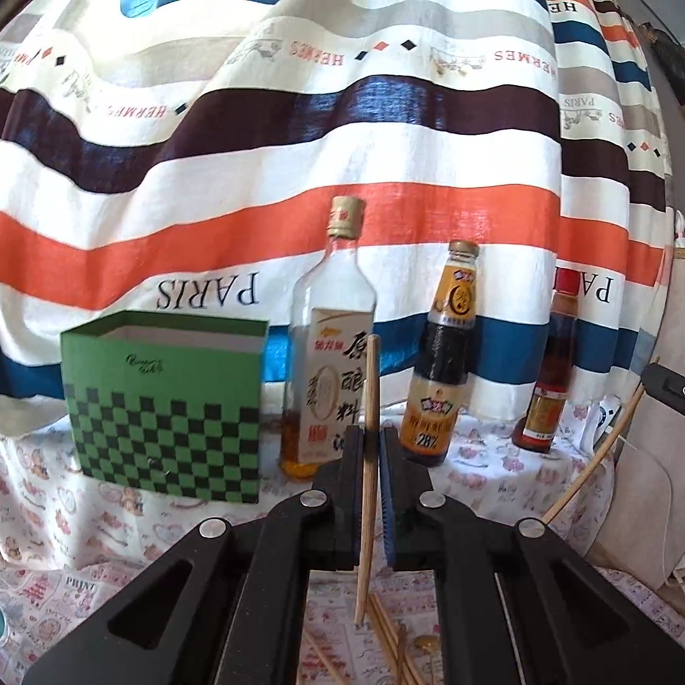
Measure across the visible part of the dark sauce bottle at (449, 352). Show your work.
Actual span ≈ 5.4 cm
Edge pixels: (420, 346), (470, 357)
Apparent span = √((470 − 420)² + (357 − 346)²) = 51 px
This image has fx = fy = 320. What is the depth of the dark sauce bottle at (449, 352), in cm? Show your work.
Depth = focal length × actual span / apparent span = 320 × 5.4 / 51 = 33.9 cm
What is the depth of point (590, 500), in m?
0.41
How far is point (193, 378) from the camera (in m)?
0.20
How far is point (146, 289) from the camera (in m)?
0.28
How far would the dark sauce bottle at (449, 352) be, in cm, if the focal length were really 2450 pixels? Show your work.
Depth = focal length × actual span / apparent span = 2450 × 5.4 / 51 = 259.4 cm
